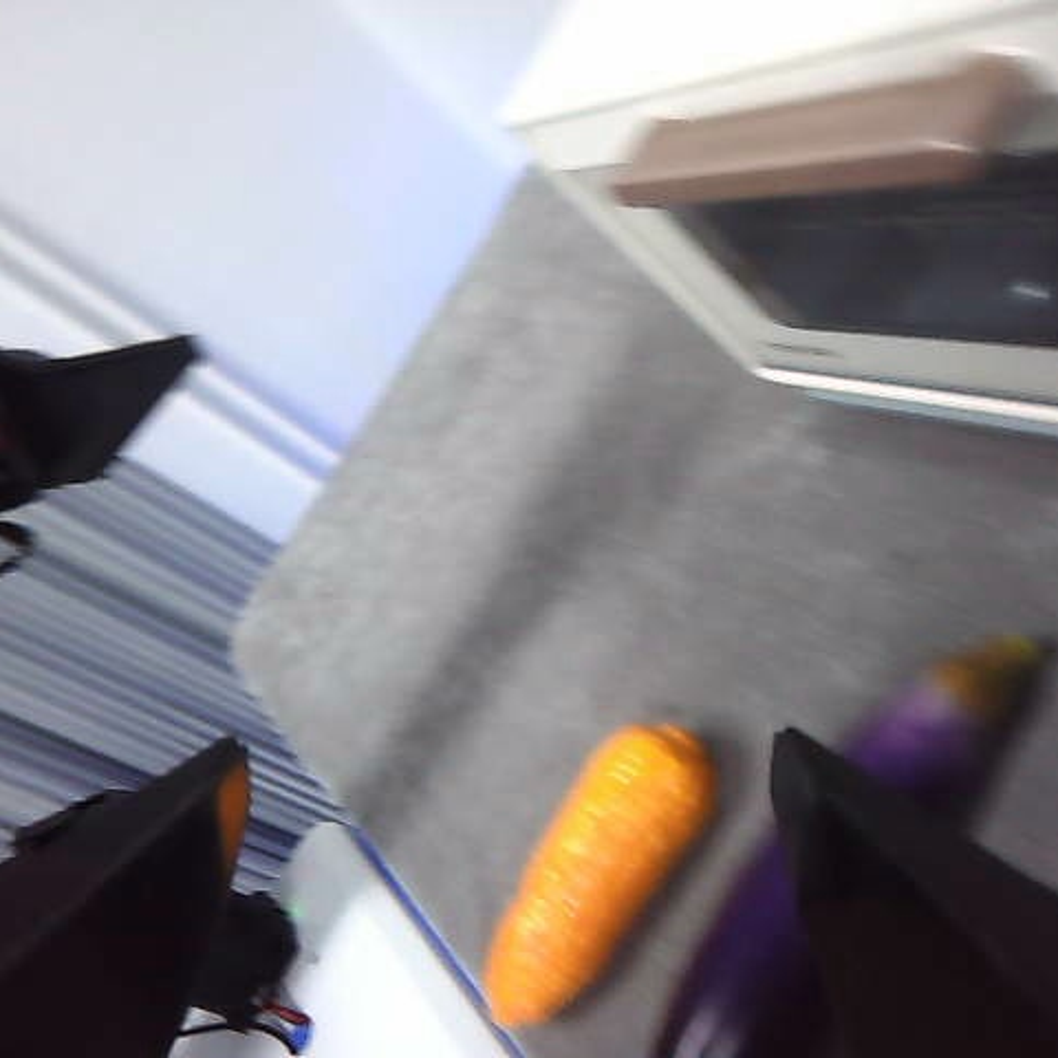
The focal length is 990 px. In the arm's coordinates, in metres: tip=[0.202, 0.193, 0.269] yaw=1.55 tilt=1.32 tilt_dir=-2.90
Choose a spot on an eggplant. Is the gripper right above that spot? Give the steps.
Eggplant: at (900, 739)
Going straight down, the gripper lands: right of the image
Error right in the image ~ -0.029 m
Error up in the image ~ 0.130 m
Image right, in the arm's axes = (cos(yaw), sin(yaw)) = (cos(1.55), sin(1.55)) = (0.021, 1.000)
Image up, in the arm's axes = (-sin(yaw), cos(yaw)) = (-1.000, 0.021)
Move = error right * image right + error up * image up = -0.029 * (0.021, 1.000) + 0.130 * (-1.000, 0.021) = (-0.131, -0.026) m
New position = tip + move = (0.202, 0.193) + (-0.131, -0.026) = (0.071, 0.167) m
Distance to move = sqrt((-0.131)**2 + (-0.026)**2) = 0.134 m
Lined up (within 0.02 m)? 0.134 >= 0.02, so no
